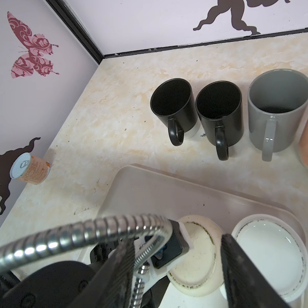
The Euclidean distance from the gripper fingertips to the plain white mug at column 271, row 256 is 16 cm.
